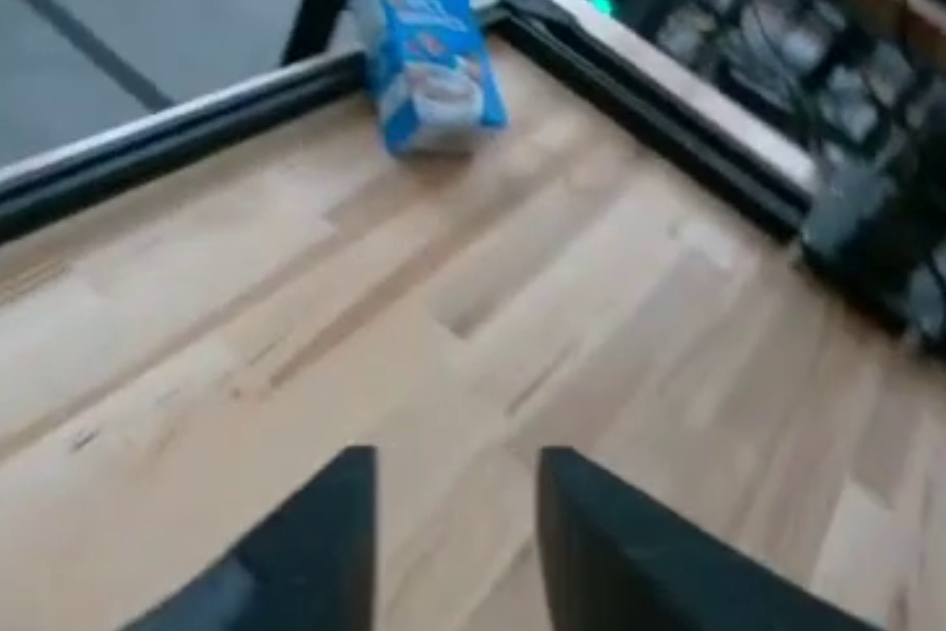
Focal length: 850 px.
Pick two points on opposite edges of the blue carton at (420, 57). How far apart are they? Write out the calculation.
Physical size: about 8.6 cm
Opposite edges: (369, 72), (484, 39)
Size in the image = sqrt((484 - 369)^2 + (72 - 39)^2) = 120 px
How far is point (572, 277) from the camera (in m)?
0.55
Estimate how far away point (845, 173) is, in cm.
72.1
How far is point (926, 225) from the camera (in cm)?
62.1
